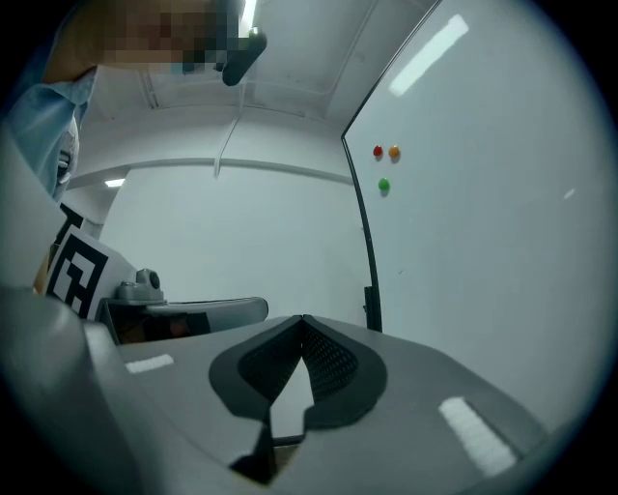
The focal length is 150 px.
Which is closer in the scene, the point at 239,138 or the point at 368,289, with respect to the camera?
the point at 368,289

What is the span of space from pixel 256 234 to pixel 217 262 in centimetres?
30.1

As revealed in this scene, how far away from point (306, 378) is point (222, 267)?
84.4 centimetres

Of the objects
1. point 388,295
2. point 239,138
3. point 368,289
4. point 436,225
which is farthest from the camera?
point 239,138

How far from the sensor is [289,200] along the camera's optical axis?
1067 mm

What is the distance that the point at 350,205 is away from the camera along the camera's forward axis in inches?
47.57

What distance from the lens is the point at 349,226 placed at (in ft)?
3.71

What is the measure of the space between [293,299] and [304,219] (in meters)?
0.55

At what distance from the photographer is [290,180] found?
113.2 centimetres

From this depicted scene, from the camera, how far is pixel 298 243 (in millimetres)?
981

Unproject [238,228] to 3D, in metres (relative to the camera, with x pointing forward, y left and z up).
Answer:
(0.903, 0.468, 0.115)

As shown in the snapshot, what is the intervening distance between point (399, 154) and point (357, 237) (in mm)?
893

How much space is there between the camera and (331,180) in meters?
1.25

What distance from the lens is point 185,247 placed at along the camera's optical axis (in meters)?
0.78

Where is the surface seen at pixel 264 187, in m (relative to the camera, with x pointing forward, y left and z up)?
(1.049, 0.344, 0.453)

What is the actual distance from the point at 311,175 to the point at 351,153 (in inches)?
33.05

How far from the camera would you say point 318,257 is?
3.230 feet

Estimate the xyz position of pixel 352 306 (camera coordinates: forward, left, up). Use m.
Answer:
(0.935, -0.302, -0.418)

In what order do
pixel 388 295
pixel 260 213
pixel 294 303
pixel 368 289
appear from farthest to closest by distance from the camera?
pixel 260 213, pixel 294 303, pixel 368 289, pixel 388 295

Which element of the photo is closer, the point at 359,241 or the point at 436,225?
the point at 436,225

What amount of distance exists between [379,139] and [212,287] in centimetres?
102.4

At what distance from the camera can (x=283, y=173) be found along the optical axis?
1136mm

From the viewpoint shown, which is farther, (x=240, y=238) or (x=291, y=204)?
(x=291, y=204)
